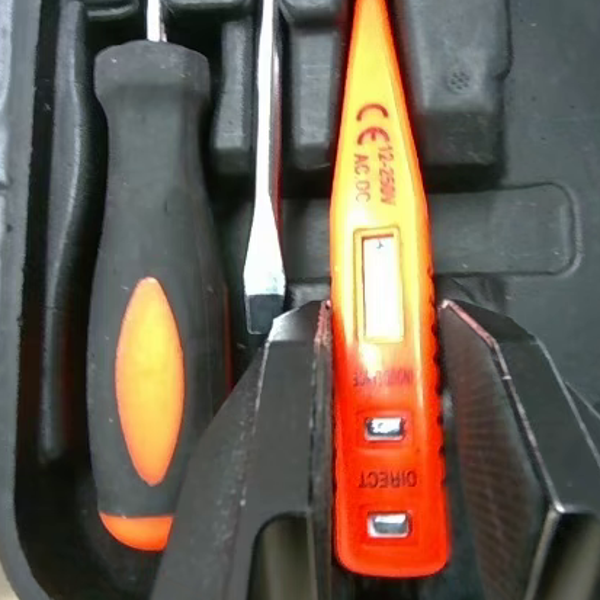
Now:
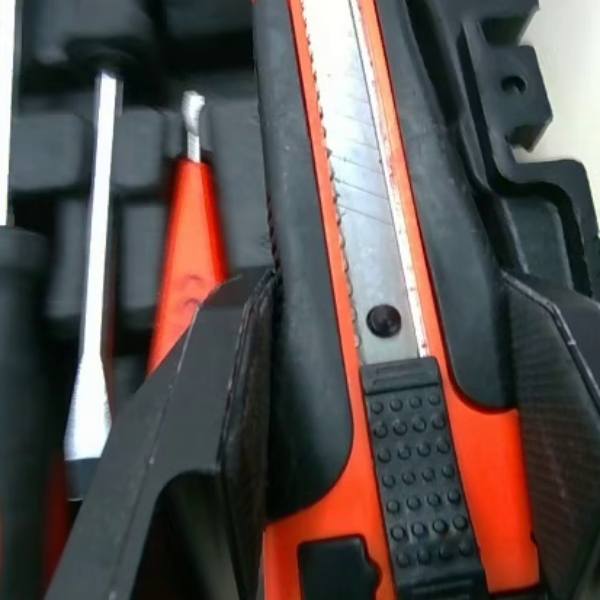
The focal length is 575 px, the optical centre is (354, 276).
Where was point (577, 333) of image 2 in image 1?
on the gripper
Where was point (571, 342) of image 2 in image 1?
on the gripper
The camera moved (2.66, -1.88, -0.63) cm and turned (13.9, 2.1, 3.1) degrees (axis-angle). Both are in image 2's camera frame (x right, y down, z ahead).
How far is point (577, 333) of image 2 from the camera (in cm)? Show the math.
Same point in image 1: it moves with the camera, so can't triangulate
Depth by eye ~ 7.1 cm
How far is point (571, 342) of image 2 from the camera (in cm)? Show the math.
Same point in image 1: it moves with the camera, so can't triangulate
Depth by eye ~ 7.0 cm
